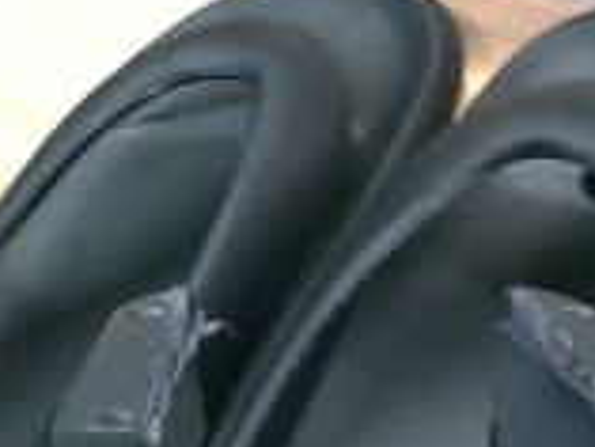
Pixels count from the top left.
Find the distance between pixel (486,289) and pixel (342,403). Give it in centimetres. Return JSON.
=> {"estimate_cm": 4.2}
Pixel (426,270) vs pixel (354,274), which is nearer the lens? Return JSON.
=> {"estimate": "pixel (354,274)"}
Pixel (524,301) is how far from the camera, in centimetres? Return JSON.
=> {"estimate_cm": 10.0}
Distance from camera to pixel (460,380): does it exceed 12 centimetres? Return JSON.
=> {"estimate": true}
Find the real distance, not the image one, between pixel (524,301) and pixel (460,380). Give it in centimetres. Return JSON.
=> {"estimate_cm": 8.4}
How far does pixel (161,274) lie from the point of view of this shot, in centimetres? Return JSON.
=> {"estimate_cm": 20.2}
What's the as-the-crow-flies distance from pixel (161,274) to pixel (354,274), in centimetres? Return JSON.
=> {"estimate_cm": 5.9}
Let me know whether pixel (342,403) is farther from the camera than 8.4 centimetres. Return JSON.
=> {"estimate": true}
